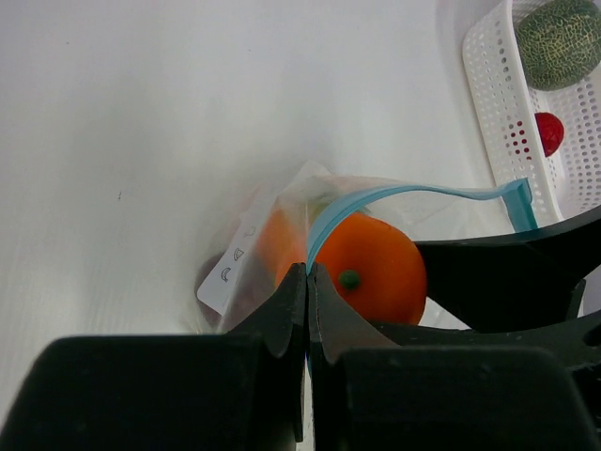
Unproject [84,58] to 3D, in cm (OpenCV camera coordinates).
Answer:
(-17.2, -13.0, 28.2)

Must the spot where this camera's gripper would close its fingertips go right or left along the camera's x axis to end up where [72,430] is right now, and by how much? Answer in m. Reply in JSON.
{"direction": "left", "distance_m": 0.020}

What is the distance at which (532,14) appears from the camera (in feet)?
1.69

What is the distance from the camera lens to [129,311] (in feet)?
0.94

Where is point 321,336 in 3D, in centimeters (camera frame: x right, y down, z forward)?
(0.3, 2.3, 7.7)

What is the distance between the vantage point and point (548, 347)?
0.299 feet

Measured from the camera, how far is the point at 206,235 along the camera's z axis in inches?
12.58

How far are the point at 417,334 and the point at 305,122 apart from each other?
11.77 inches

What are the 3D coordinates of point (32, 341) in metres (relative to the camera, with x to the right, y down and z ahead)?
(-0.191, 0.081, 0.254)

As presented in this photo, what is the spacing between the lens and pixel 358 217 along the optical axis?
0.18 m

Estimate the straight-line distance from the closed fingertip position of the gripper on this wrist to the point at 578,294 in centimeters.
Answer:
12.5

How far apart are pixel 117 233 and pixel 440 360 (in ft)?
0.98

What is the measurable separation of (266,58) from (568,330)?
1.138ft

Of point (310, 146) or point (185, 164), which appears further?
point (310, 146)

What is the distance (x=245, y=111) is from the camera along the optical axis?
34.7cm

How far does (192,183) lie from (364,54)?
259 millimetres

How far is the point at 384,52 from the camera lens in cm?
44.4

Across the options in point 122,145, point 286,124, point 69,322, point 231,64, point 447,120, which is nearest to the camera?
point 69,322

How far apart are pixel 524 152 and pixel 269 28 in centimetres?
34.8

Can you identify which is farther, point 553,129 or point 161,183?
point 553,129

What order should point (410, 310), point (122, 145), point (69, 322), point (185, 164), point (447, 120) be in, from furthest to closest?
point (447, 120) > point (185, 164) > point (122, 145) > point (69, 322) > point (410, 310)

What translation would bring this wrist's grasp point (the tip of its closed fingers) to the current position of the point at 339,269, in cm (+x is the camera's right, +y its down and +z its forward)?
(1.4, 0.0, 1.6)

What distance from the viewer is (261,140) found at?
0.35 metres

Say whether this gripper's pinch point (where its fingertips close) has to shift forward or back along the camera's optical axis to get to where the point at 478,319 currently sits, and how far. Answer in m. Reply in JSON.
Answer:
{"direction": "forward", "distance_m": 0.044}

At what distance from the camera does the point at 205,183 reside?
322mm

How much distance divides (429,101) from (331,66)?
155 mm

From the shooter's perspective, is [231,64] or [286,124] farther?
[286,124]
